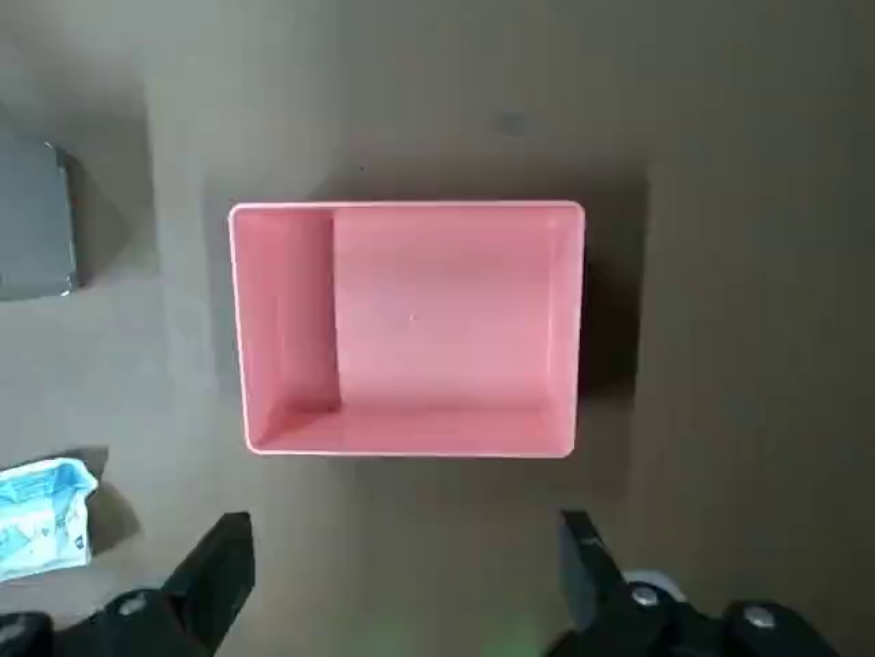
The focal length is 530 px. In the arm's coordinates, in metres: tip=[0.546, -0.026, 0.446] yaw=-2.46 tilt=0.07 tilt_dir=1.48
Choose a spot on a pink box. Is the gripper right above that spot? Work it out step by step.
Pink box: pixel (408, 329)
Spot straight below the gripper: (452, 314)
Gap right in the picture ≈ -0.049 m
Gap up in the picture ≈ -0.016 m
Picture right, in the arm's axes = (cos(yaw), sin(yaw)) = (cos(-2.46), sin(-2.46)) = (-0.777, -0.630)
Picture up, in the arm's axes = (-sin(yaw), cos(yaw)) = (0.630, -0.777)
Move = gap right × picture right + gap up × picture up = -0.049 × (-0.777, -0.630) + (-0.016) × (0.630, -0.777) = (0.028, 0.043) m
New position = tip + move = (0.546, -0.026) + (0.028, 0.043) = (0.574, 0.017) m
Length of the move = √(0.028² + 0.043²) = 0.051 m
Lined up (within 0.02 m)? 0.051 ≥ 0.02, so no
